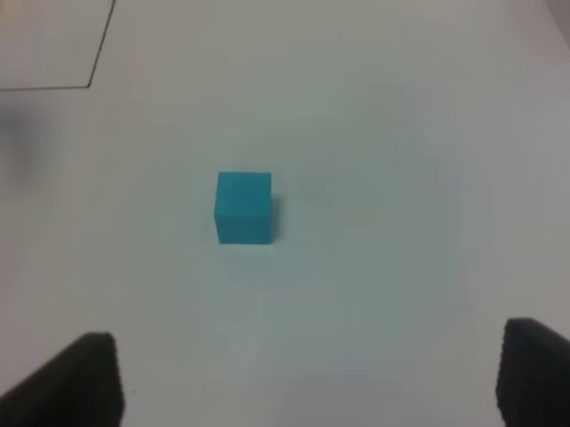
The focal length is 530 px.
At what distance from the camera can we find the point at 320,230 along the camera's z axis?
395 mm

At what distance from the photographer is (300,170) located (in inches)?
17.14

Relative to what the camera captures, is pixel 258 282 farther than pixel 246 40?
No

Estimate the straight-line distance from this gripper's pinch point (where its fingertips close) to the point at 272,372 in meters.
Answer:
0.22

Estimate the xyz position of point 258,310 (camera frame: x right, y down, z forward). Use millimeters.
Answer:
(-16, 62, 355)

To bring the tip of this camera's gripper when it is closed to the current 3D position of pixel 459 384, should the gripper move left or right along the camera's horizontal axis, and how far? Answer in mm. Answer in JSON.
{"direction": "right", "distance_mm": 99}

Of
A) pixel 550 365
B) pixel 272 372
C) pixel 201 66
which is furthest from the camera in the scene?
pixel 201 66

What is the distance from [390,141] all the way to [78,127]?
0.27m

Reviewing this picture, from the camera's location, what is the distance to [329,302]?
1.173 ft

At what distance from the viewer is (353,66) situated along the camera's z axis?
1.714 ft

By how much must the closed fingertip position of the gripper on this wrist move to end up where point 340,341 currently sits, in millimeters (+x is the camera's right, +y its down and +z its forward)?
(32, 48, 219)

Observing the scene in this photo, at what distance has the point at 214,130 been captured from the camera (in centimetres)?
46.8

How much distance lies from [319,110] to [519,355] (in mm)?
393

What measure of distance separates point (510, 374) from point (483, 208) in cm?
31.1

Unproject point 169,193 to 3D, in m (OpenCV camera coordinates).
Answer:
(-0.089, -0.019, 0.423)

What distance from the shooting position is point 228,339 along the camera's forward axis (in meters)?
0.34

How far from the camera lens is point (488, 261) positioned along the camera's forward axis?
374 millimetres

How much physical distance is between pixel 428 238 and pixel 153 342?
7.99 inches

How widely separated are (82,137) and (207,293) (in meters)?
0.20

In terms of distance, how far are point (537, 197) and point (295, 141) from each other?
19.4 centimetres

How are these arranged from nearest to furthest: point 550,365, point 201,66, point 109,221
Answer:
point 550,365
point 109,221
point 201,66

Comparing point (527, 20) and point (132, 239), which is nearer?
point (132, 239)

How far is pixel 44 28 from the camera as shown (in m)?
0.58

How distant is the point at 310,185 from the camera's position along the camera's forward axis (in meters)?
0.42

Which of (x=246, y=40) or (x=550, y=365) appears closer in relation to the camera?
(x=550, y=365)

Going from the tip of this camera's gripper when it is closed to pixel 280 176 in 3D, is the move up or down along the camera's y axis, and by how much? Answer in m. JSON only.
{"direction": "up", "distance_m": 0.063}

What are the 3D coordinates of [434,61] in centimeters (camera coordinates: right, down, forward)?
(14.6, -15.0, 52.3)
